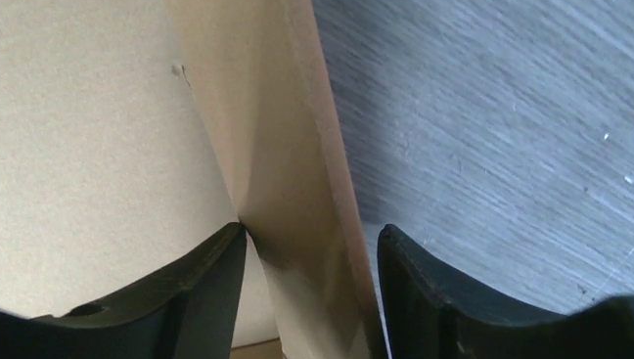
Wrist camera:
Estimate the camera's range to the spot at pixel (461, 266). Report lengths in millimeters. 168
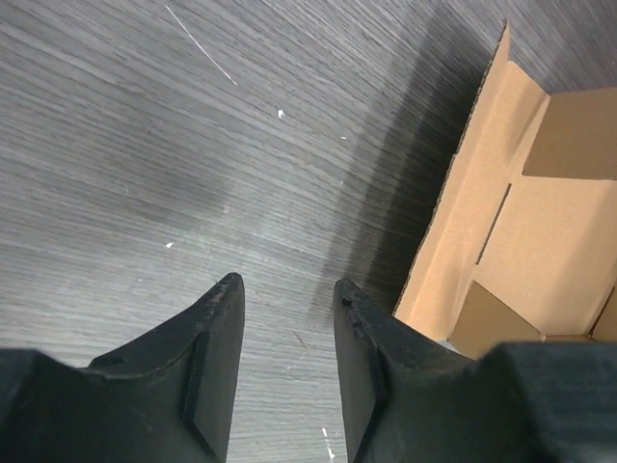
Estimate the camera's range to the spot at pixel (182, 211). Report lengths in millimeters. 171
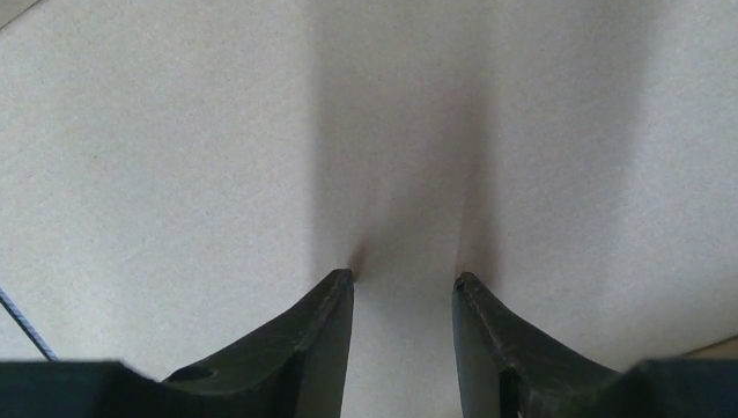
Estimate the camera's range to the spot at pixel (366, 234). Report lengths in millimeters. 151
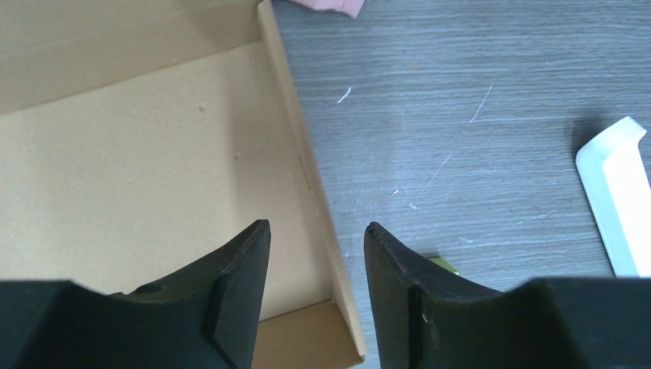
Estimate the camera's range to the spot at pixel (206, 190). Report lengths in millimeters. 211
